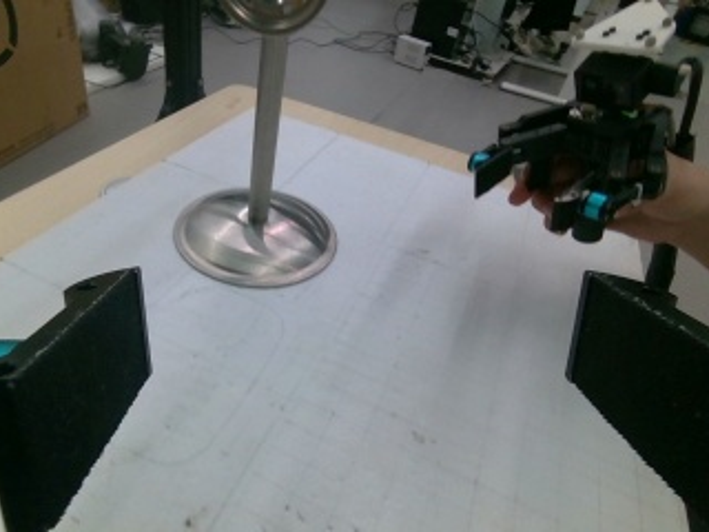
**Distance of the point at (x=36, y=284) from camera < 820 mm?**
Yes

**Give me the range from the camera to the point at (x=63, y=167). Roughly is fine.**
1506 mm

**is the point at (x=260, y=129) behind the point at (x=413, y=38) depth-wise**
No

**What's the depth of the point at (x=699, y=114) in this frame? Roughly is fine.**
3202 mm

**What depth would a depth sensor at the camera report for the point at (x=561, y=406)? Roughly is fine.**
357 mm

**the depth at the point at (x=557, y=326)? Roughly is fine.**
423 mm

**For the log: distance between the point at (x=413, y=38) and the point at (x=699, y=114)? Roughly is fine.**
1871 mm

